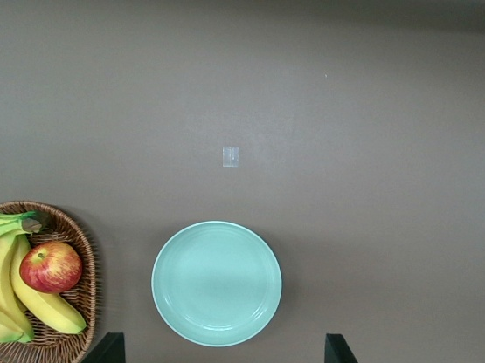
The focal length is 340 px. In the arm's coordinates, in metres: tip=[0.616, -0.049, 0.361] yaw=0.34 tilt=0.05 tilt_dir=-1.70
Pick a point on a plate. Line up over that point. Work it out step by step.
Plate: pixel (216, 275)
Going straight down, the gripper lands at: (246, 223)
Offset right in the picture ≈ -0.048 m
Offset up in the picture ≈ -0.082 m
Picture right, in the arm's axes = (cos(yaw), sin(yaw)) = (cos(0.34), sin(0.34)) = (0.943, 0.333)
Picture up, in the arm's axes = (-sin(yaw), cos(yaw)) = (-0.333, 0.943)
Move = offset right * picture right + offset up * picture up = -0.048 * (0.943, 0.333) + (-0.082) * (-0.333, 0.943) = (-0.018, -0.093) m
Target = tip + move = (0.616, -0.049) + (-0.018, -0.093) = (0.598, -0.142) m
Length of the move = sqrt((-0.018)^2 + (-0.093)^2) = 0.095 m
Lined up to begin with (within 0.02 m)? 0.095 >= 0.02, so no
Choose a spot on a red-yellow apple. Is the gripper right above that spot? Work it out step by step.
Red-yellow apple: pixel (51, 268)
Going straight down, the gripper lands at: (246, 223)
Offset right in the picture ≈ -0.269 m
Offset up in the picture ≈ -0.049 m
Picture right, in the arm's axes = (cos(yaw), sin(yaw)) = (cos(0.34), sin(0.34)) = (0.943, 0.333)
Picture up, in the arm's axes = (-sin(yaw), cos(yaw)) = (-0.333, 0.943)
Move = offset right * picture right + offset up * picture up = -0.269 * (0.943, 0.333) + (-0.049) * (-0.333, 0.943) = (-0.237, -0.136) m
Target = tip + move = (0.616, -0.049) + (-0.237, -0.136) = (0.379, -0.185) m
Length of the move = sqrt((-0.237)^2 + (-0.136)^2) = 0.273 m
Lined up (within 0.02 m)? 0.273 >= 0.02, so no
